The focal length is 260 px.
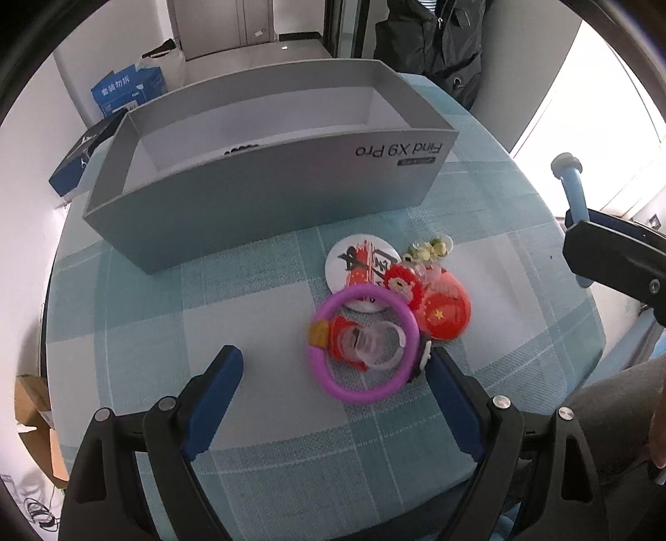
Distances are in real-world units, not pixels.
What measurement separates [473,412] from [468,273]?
0.095 meters

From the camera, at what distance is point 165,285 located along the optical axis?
4.88 inches

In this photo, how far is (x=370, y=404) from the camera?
0.110 meters

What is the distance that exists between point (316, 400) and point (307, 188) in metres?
0.099

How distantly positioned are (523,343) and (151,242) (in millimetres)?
219

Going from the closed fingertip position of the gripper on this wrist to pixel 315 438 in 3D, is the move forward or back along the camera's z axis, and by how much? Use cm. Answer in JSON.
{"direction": "back", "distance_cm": 2.8}

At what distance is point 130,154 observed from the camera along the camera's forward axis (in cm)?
10.9

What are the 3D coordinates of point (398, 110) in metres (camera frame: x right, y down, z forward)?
(0.043, -0.112, 0.135)

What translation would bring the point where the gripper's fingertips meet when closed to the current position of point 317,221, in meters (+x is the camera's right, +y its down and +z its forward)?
(-0.008, -0.069, 0.010)

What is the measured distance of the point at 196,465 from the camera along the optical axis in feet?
0.295

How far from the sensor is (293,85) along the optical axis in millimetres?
136

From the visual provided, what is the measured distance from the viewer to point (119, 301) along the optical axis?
0.383ft

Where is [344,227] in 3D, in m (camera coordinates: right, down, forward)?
(0.006, -0.032, 0.145)

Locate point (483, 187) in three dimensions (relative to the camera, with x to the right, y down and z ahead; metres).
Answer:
(0.120, -0.077, 0.168)

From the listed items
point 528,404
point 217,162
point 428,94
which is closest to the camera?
point 217,162

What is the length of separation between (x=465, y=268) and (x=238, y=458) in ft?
0.529

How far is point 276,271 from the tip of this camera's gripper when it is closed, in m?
0.050

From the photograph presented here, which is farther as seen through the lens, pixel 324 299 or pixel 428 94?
pixel 428 94

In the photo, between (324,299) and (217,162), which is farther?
(324,299)

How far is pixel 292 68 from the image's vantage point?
0.123 meters

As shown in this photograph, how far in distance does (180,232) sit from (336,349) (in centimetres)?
9.3

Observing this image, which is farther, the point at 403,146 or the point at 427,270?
the point at 427,270

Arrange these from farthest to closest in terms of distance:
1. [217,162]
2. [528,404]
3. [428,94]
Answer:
[428,94] → [528,404] → [217,162]

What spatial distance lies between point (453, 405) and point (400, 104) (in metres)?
0.167

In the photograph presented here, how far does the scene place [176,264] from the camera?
0.422 feet

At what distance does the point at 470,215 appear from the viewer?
156mm

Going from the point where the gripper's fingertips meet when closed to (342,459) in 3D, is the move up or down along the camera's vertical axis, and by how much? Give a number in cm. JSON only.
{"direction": "down", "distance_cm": 4.7}
